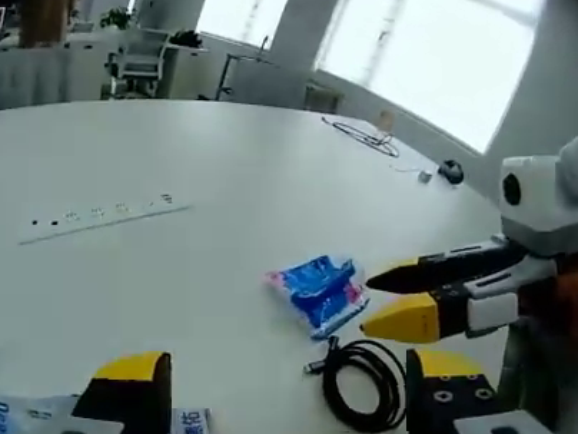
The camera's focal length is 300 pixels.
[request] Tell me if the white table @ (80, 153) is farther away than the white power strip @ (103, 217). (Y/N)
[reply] Y.
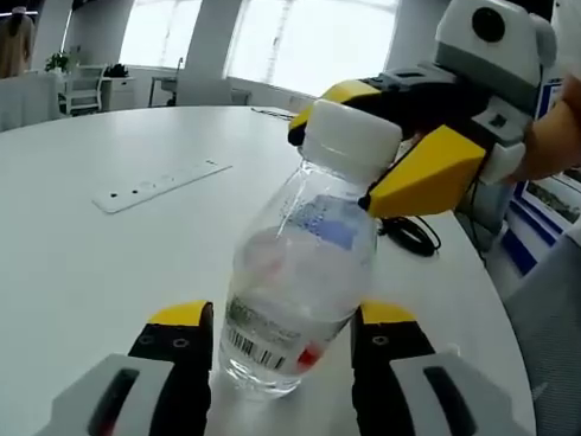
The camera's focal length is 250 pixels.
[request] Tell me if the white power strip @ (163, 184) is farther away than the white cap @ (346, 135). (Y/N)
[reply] Y.
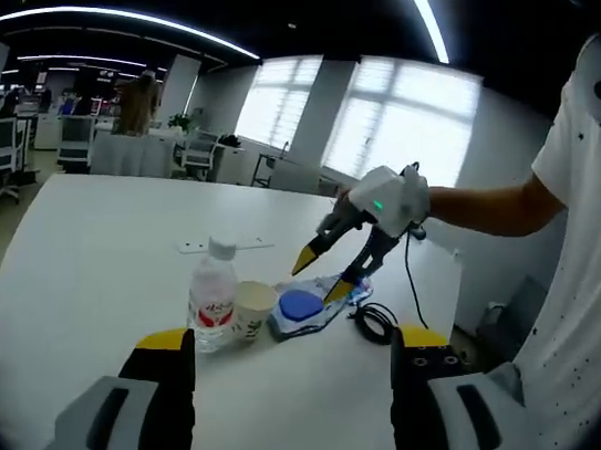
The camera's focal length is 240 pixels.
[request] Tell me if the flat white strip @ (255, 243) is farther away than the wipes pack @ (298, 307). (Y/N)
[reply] Y.
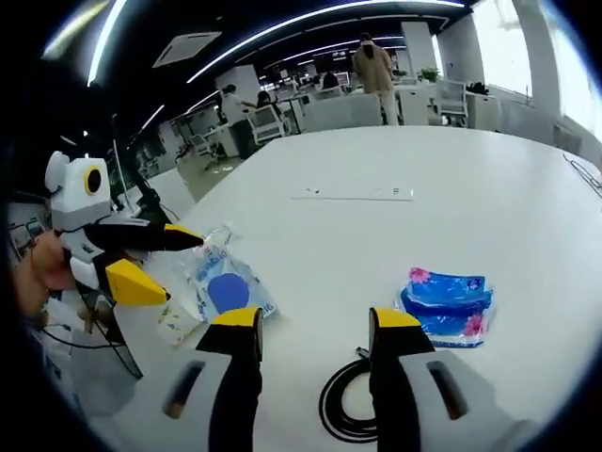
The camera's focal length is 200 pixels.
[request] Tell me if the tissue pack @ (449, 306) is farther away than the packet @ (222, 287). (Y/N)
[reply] N.
